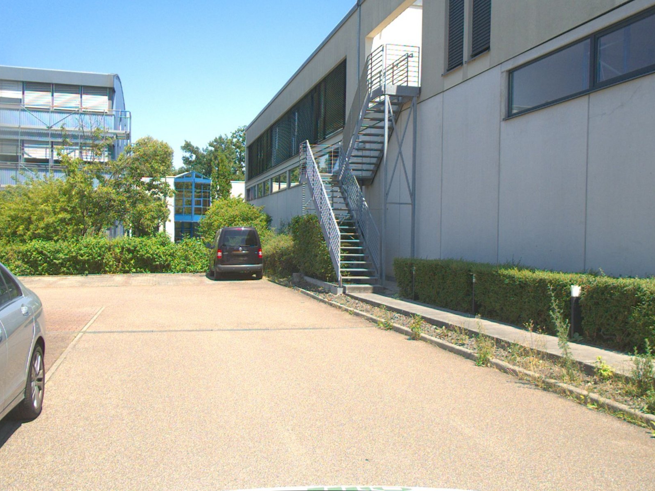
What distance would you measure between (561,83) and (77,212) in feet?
68.7

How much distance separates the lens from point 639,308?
26.8ft

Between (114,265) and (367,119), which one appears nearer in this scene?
(367,119)

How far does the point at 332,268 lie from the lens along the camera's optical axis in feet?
62.0

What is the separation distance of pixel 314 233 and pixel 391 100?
452 cm

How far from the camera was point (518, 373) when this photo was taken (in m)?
7.81

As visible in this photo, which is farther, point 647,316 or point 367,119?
point 367,119

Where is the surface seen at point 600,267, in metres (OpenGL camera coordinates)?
(4.39, -0.35, -10.66)

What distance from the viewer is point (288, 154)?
36643 mm

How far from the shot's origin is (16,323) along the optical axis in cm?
494

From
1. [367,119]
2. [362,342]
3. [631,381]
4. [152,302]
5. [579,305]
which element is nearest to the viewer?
[631,381]

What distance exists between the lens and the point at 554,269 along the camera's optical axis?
11.7 m

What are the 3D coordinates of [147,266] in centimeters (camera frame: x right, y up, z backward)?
(-742, -82, -2723)

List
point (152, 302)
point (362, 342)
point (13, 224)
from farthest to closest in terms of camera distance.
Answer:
1. point (13, 224)
2. point (152, 302)
3. point (362, 342)

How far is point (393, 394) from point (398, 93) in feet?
39.9

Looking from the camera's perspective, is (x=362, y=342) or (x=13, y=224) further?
(x=13, y=224)

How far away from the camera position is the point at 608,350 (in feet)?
26.8

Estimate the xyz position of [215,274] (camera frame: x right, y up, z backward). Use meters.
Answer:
(-3.99, -0.99, -23.65)

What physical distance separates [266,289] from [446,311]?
8.89 metres

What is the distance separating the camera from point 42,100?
120ft

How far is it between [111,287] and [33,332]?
53.6 ft

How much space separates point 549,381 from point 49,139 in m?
35.1

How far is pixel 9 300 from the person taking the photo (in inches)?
204
